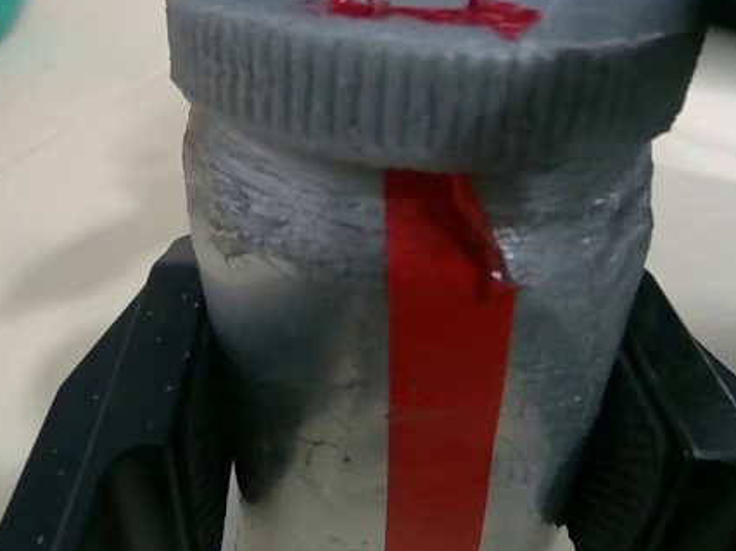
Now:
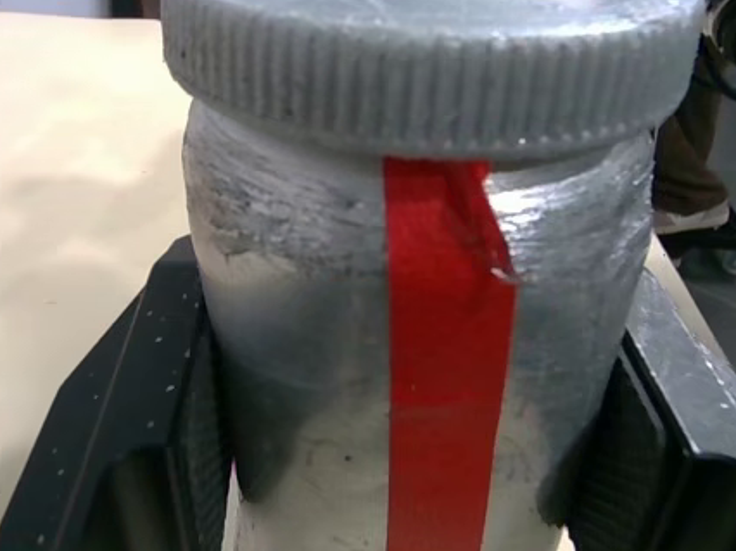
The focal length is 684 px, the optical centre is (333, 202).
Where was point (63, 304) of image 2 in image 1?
hidden
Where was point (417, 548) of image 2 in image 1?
on the gripper
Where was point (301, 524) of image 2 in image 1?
on the gripper
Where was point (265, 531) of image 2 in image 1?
on the gripper
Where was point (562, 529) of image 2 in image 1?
on the gripper
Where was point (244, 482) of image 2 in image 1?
on the gripper
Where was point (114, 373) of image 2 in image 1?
on the gripper
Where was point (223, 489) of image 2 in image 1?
on the gripper
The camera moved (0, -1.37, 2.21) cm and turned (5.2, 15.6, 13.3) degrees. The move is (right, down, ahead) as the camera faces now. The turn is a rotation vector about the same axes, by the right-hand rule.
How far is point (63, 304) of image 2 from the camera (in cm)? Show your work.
Same point in image 1: hidden, so can't triangulate
Depth ≈ 29.9 cm
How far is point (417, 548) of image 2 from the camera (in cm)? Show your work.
Same point in image 1: it moves with the camera, so can't triangulate
Depth ≈ 6.7 cm
